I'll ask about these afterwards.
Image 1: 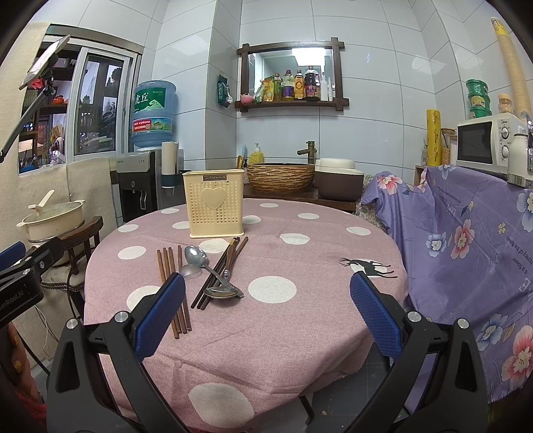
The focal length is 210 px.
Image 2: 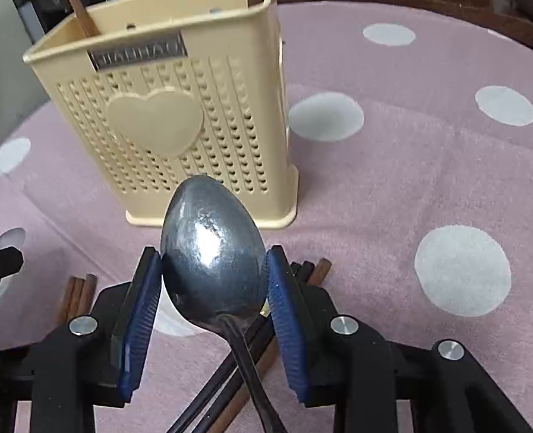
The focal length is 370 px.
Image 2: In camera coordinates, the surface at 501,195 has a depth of 9 inches.
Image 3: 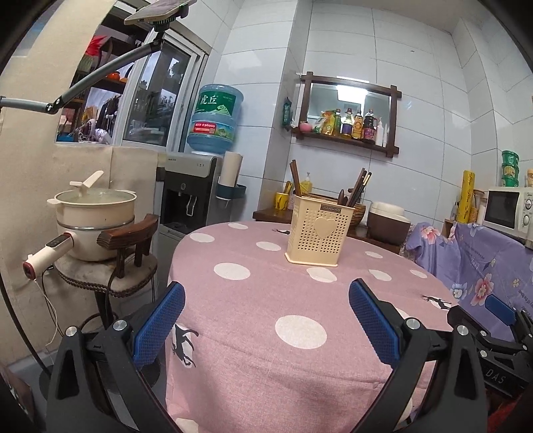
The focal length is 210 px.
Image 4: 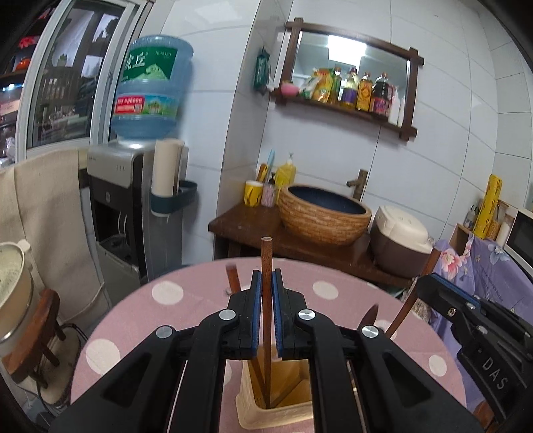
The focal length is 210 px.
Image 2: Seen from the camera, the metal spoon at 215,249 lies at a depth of 5 inches.
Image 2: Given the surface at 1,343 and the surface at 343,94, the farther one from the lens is the surface at 343,94.
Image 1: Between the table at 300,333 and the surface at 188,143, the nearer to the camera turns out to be the table at 300,333.
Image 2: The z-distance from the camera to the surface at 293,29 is 18 inches.
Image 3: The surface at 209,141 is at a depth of 38 inches.
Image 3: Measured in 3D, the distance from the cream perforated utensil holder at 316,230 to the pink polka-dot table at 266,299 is 9 inches.
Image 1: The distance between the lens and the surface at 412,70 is 35 inches.
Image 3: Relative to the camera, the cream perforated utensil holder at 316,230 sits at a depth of 18 inches.
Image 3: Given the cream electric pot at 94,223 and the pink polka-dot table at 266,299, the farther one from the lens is the cream electric pot.
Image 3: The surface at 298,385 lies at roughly 6 inches from the camera.
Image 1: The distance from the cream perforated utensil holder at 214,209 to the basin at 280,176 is 22 inches.
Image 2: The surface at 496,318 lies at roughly 7 inches from the camera.
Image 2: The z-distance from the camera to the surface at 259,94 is 7 inches.
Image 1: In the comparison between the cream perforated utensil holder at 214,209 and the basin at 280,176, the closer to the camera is the cream perforated utensil holder.
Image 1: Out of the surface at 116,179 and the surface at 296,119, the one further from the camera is the surface at 296,119.
